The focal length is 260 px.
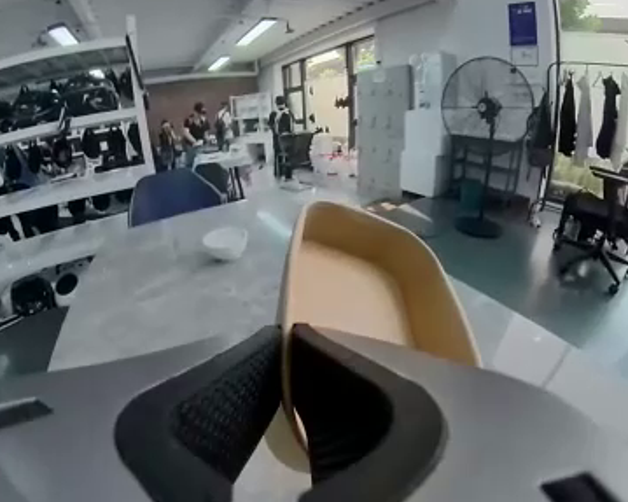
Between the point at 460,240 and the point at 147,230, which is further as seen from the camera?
the point at 460,240

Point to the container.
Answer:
[364, 285]

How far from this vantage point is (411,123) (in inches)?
107.68

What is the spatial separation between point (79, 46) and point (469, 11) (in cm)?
354.3

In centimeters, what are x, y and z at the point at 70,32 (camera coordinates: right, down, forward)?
(-283.9, -240.9, 165.7)

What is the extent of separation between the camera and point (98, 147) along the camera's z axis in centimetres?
155.2

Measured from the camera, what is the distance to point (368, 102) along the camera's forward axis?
3.151 metres

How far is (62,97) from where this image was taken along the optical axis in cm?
92.0

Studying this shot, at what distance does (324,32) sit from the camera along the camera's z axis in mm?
3530

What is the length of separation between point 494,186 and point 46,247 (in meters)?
4.157

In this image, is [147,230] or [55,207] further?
[55,207]

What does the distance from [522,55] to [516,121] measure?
2.219 ft

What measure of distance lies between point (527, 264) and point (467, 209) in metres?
0.989

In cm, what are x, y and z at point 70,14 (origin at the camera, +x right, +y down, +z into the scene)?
(-267.0, -245.4, 145.3)

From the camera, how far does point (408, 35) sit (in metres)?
2.631

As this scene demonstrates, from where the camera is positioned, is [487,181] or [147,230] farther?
[487,181]

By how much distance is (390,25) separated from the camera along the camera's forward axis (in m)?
2.726

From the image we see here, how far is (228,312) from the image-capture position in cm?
43.8
